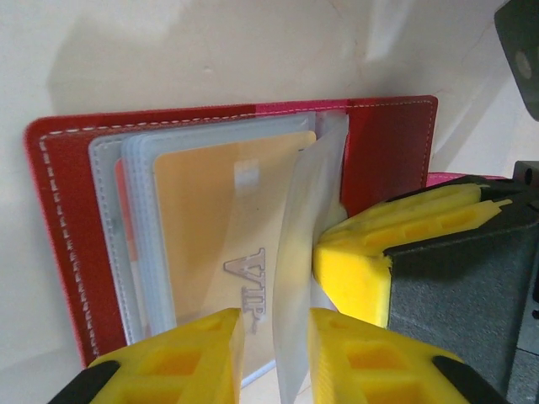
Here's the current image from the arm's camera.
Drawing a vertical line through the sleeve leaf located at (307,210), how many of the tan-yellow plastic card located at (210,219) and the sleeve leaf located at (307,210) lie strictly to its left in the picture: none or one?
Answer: One
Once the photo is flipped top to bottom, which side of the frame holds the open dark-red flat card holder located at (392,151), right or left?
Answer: Right
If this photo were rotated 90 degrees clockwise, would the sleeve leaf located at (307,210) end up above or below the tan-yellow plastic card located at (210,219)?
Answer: Below
